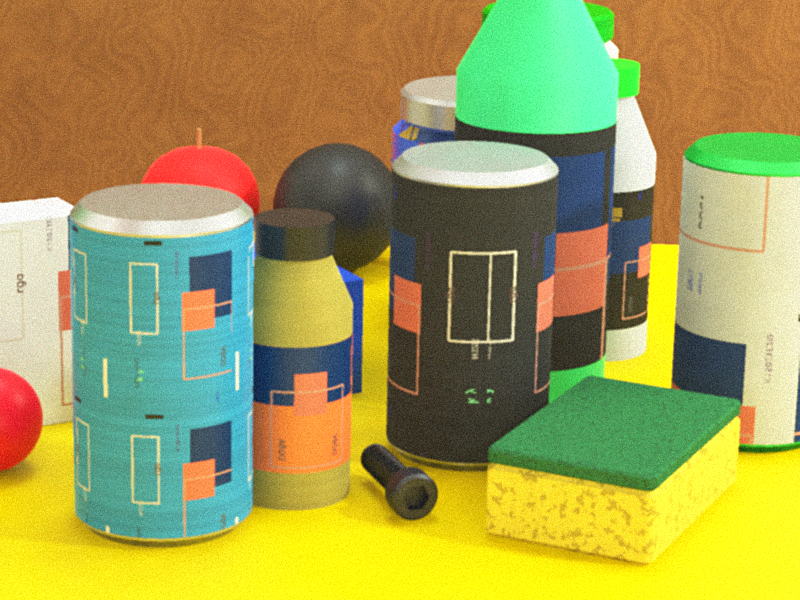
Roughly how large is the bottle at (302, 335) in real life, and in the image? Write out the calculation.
True span ≈ 11.4 cm
Opposite edges: (301, 509), (303, 209)
Apparent span = √((303 - 301)² + (509 - 209)²) = 300 px
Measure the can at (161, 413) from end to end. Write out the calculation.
True span ≈ 13.3 cm
Opposite edges: (161, 183), (161, 546)
Apparent span = 546 - 183 = 363 px
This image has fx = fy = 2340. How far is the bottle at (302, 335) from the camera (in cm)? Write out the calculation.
Depth = focal length × true span / apparent span = 2340 × 11.4 / 300 = 88.9 cm
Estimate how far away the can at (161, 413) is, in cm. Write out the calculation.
Depth = focal length × true span / apparent span = 2340 × 13.3 / 363 = 85.7 cm
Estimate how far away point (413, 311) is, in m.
0.918
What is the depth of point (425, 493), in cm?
88.1
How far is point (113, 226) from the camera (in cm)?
81.5
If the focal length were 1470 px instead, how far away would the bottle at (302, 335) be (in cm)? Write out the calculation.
Depth = focal length × true span / apparent span = 1470 × 11.4 / 300 = 55.9 cm
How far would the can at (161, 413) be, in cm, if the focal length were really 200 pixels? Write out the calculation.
Depth = focal length × true span / apparent span = 200 × 13.3 / 363 = 7.3 cm
